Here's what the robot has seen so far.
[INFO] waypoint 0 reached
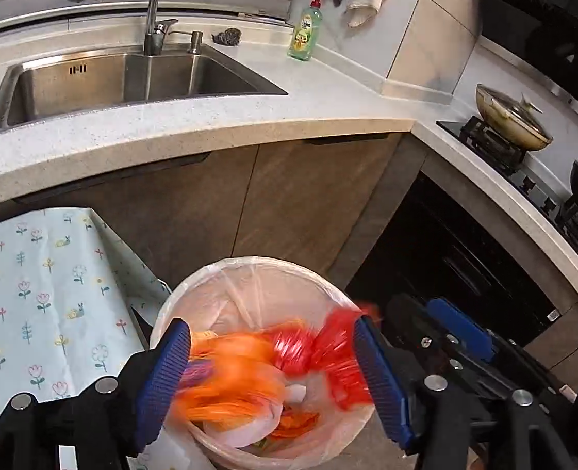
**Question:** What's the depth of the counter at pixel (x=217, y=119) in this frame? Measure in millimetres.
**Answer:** Close to 442 mm.

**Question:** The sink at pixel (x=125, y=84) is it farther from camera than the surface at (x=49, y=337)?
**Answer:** yep

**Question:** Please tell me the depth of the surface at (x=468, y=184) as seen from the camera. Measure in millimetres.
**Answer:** 732 mm or so.

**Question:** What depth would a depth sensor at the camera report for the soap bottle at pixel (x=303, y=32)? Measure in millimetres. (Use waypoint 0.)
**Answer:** It's 834 mm away.

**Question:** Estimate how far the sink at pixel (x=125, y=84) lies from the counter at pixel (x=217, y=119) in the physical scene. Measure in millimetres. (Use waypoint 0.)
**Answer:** I get 471 mm.

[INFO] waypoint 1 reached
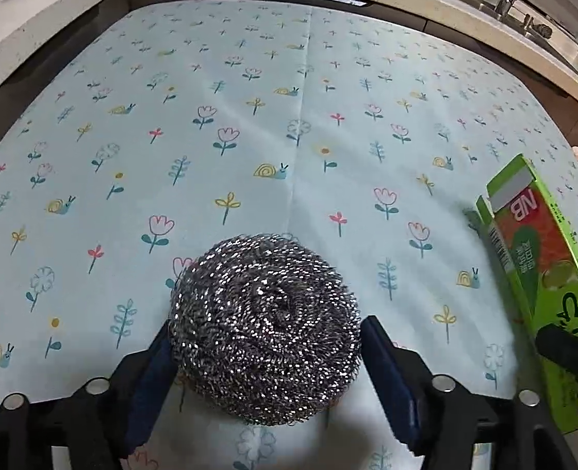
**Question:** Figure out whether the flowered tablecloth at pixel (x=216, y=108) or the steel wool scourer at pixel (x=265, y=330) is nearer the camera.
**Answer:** That's the steel wool scourer.

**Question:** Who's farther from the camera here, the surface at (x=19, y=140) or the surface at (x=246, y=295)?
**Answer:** That's the surface at (x=19, y=140).

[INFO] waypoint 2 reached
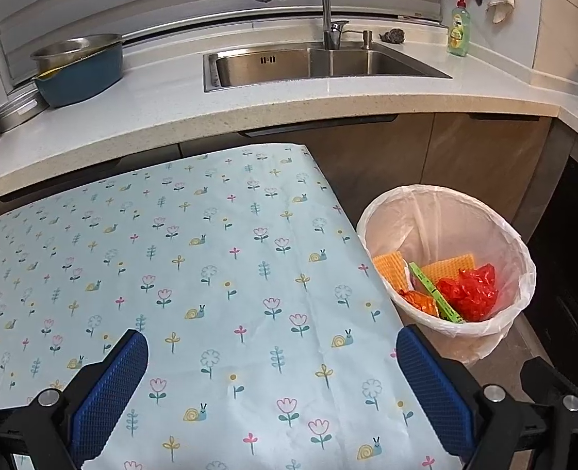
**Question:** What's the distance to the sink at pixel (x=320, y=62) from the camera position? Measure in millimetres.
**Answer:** Its depth is about 881 mm.

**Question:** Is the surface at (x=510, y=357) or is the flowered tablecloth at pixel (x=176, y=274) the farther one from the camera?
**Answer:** The surface at (x=510, y=357).

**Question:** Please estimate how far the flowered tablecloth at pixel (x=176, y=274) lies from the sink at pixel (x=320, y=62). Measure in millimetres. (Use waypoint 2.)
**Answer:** They're about 835 mm apart.

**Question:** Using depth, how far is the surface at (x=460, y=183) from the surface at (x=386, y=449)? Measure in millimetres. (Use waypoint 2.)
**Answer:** About 722 mm, straight-line.

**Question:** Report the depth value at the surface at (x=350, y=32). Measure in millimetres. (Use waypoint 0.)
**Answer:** The camera is 841 mm from the surface at (x=350, y=32).

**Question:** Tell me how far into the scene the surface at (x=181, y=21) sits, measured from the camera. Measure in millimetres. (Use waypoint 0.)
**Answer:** I'd say 728 mm.

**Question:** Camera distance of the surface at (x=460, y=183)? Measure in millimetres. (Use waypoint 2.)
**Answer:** Somewhere near 733 mm.

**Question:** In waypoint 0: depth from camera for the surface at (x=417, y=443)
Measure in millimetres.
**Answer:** About 63 mm from the camera.

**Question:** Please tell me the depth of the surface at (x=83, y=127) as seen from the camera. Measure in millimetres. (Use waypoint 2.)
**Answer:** About 488 mm from the camera.

